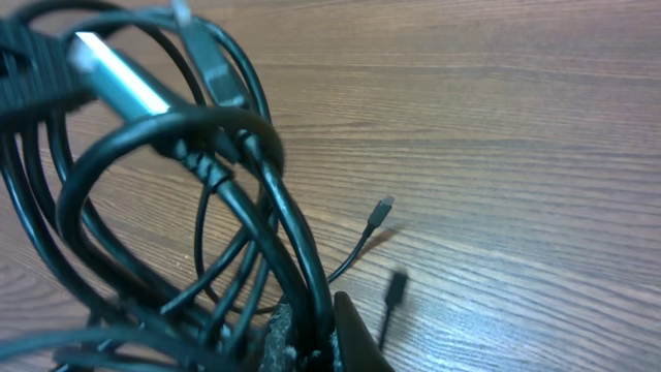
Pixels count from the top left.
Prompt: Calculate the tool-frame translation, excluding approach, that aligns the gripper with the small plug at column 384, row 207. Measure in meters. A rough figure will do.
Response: right by 0.05; down by 0.08

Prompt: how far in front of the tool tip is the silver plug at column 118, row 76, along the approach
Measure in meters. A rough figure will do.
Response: 0.03

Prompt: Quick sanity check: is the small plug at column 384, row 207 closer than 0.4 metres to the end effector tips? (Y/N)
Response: Y

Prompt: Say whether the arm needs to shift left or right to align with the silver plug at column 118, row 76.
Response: left

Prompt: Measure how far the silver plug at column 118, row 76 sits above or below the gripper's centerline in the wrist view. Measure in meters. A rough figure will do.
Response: up by 0.06

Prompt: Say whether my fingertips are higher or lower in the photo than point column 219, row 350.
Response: higher

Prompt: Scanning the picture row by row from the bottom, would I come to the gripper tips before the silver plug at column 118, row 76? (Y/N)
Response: Y

